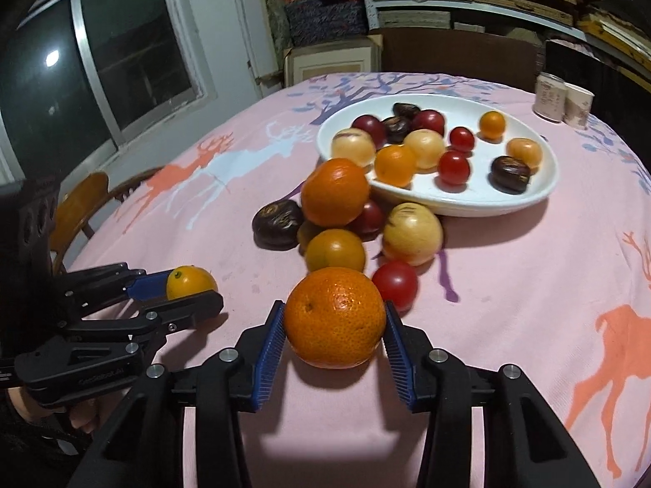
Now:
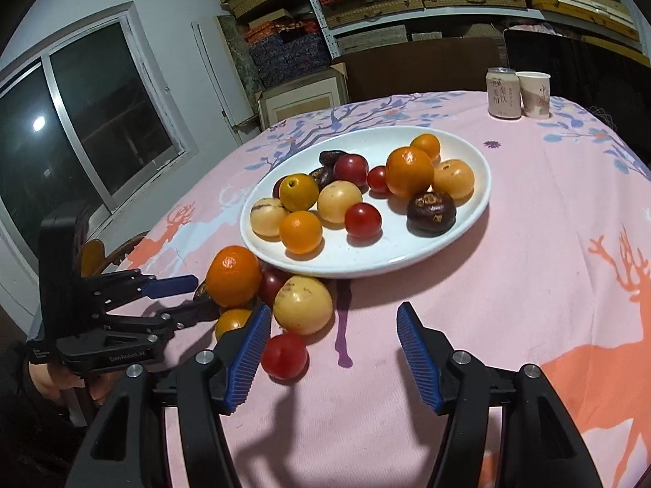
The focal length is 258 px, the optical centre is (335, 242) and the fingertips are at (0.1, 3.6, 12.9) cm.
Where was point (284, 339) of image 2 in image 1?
[398, 267]
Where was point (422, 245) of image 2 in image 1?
[510, 199]
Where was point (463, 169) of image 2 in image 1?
[534, 146]
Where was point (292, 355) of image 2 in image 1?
[412, 282]
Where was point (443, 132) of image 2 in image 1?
[506, 114]
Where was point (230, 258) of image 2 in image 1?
[340, 170]
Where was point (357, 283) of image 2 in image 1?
[450, 223]
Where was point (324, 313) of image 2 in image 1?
[438, 243]
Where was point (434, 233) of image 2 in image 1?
[514, 193]
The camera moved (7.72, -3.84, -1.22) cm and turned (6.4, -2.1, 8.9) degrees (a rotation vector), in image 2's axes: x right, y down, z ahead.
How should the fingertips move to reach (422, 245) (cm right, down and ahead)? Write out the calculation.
In image 1: (510, 199)
Lens distortion: too large to triangulate
Depth: about 19.0 cm
Right of the camera: about 6.7 cm
Down from the camera: about 0.3 cm
Offset = (right, down, depth) - fingertips = (6.7, 0.3, 19.0) - (0.1, 3.6, 12.9) = (6.6, -3.3, 6.1) cm
Between the fingers? no
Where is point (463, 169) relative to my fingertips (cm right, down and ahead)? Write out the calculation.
In image 1: (534, 146)
Lens distortion: too large to triangulate
Depth: about 19.8 cm
Right of the camera: about 11.2 cm
Down from the camera: about -6.3 cm
Offset = (right, down, depth) - fingertips = (11.2, -6.3, 19.8) - (0.1, 3.6, 12.9) = (11.1, -9.9, 6.9) cm
Between the fingers? no
